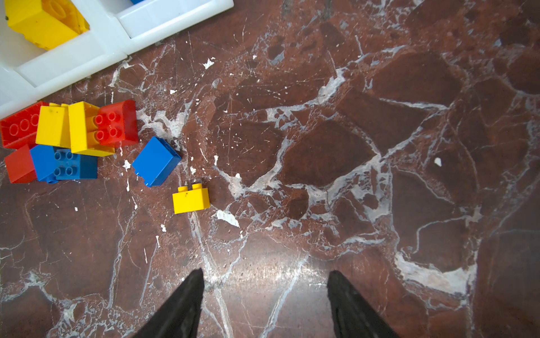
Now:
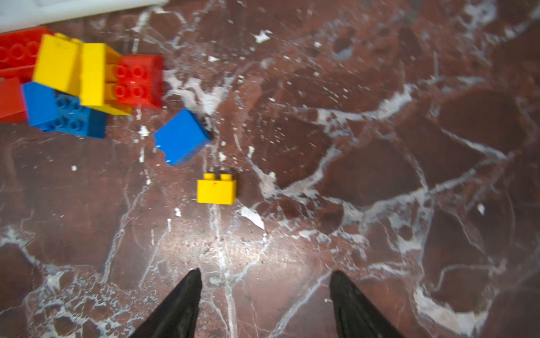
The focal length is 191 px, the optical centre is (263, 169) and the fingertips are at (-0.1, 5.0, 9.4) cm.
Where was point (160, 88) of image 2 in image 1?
[135, 126]
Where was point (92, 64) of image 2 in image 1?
[76, 119]
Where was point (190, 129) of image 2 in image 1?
[160, 152]
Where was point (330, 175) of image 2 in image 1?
[288, 164]
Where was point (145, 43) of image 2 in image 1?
[119, 94]
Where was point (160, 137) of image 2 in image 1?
[136, 165]
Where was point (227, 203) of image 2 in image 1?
[200, 209]
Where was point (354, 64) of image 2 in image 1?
[288, 64]
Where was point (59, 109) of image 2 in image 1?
[57, 161]
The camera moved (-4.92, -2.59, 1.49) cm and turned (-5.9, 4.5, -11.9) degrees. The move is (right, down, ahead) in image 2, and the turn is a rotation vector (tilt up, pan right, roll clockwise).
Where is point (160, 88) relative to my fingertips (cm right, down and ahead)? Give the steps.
Same point in image 1: (135, 126)
Lens distortion: small
With the camera's turn undone = (135, 126) rotated by (5.9, -4.5, 11.9) degrees = (122, 72)
Parallax in x = 122 - 160 = -38 px
Pixels from centre = 122 - 263 = -141 px
Depth = (focal length * move right - pixels from centre * move ahead) / parallax = (191 * (-4.92) - (-141) * 1.49) / (-38) = (-939.72 - (-210.09)) / (-38) = -729.63 / (-38) = 19.2 cm
Right of the camera ~ -10.4 cm
Down from the camera ~ -7.6 cm
From the fingertips = (right, down, depth) - fingertips = (-10.4, -7.6, 19.2) - (-0.1, 5.0, 9.4) = (-10.3, -12.6, 9.8) cm
Between the fingers? no
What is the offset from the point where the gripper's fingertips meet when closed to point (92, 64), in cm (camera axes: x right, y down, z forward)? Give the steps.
Same point in image 1: (76, 119)
Lens distortion: small
With the camera's turn undone = (76, 119) rotated by (5.9, -4.5, 11.9) degrees = (53, 47)
Parallax in x = 53 - 92 = -39 px
Pixels from centre = 53 - 263 = -210 px
Depth = (focal length * move right - pixels from centre * move ahead) / parallax = (191 * (-4.92) - (-210) * 1.49) / (-39) = (-939.72 - (-312.9)) / (-39) = -626.82 / (-39) = 16.1 cm
Right of the camera ~ -14.5 cm
Down from the camera ~ -8.4 cm
From the fingertips = (right, down, depth) - fingertips = (-14.5, -8.4, 16.1) - (-0.1, 5.0, 9.4) = (-14.4, -13.4, 6.7) cm
Between the fingers? no
